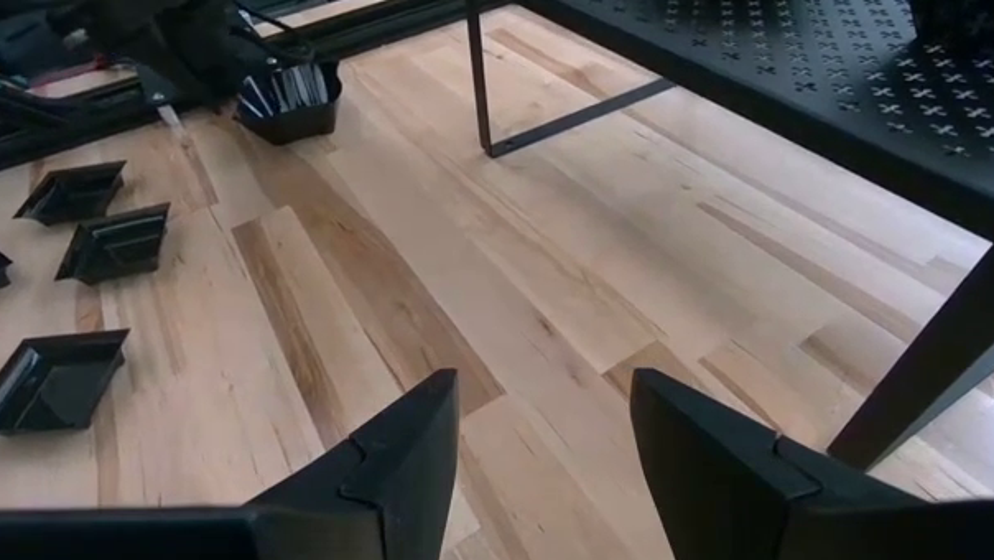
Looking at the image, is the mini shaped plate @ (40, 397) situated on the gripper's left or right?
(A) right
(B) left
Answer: (B)
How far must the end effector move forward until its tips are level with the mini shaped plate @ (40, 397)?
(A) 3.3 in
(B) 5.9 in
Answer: (B)
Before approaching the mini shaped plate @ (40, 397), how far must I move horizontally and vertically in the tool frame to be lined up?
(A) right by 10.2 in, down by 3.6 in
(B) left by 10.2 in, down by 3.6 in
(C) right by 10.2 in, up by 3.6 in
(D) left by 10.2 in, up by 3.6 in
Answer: (B)
